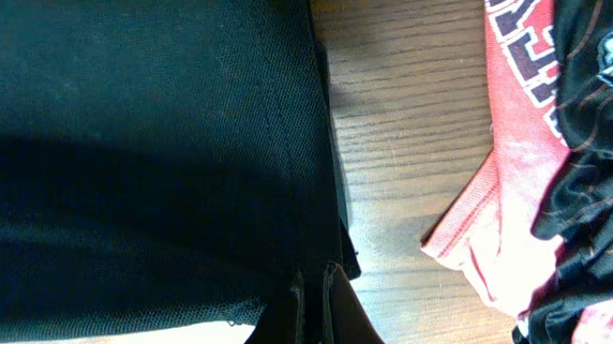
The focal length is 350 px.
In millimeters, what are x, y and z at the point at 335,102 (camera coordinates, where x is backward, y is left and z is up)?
(-156, -13, 31)

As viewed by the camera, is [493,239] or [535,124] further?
[493,239]

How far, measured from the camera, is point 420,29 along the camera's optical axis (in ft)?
0.45

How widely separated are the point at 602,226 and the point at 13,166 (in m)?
0.31

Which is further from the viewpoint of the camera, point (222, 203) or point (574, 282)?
point (574, 282)

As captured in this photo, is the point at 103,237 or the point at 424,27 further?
the point at 103,237

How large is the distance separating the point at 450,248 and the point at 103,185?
0.19 metres

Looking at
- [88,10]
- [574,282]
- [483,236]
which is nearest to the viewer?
[88,10]

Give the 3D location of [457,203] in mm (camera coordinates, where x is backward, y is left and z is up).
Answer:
(-198, -87, -18)

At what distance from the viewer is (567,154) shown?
173 mm

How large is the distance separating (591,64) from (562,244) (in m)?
0.14

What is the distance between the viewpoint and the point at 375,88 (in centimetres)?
15.3

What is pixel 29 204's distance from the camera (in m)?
0.16

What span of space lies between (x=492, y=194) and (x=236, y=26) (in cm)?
16.0

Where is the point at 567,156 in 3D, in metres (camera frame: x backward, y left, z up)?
(-0.174, -0.134, 0.008)

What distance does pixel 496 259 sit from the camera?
0.23 m

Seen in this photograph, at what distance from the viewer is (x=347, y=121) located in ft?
0.53

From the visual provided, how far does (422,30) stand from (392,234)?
0.12 m

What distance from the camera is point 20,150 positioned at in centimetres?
15.3

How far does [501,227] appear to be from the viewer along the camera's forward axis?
0.20 metres

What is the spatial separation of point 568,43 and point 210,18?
0.13m

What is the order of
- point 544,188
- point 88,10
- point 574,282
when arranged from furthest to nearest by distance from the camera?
point 574,282 > point 544,188 > point 88,10

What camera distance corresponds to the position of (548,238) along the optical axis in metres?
0.20
